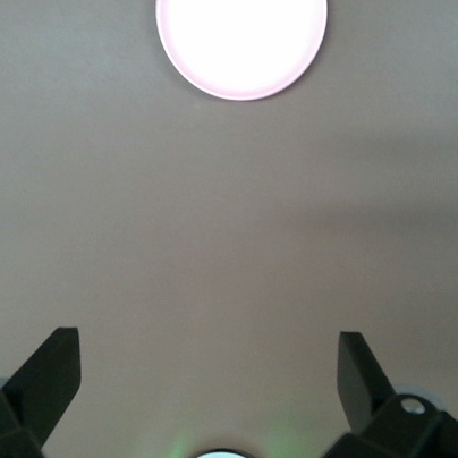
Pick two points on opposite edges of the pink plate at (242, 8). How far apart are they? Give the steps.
Real span ≈ 19.9 cm
Edge pixels: (155, 9), (327, 9)
Apparent span = 327 − 155 = 172 px
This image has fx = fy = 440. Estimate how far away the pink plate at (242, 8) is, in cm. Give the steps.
Depth = focal length × real span ÷ apparent span = 440 × 19.9 ÷ 172 = 50.9 cm
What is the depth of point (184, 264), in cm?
61.2
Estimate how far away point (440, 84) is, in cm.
54.0
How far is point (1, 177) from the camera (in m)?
0.598
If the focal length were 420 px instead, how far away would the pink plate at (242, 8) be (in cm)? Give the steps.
Depth = focal length × real span ÷ apparent span = 420 × 19.9 ÷ 172 = 48.6 cm
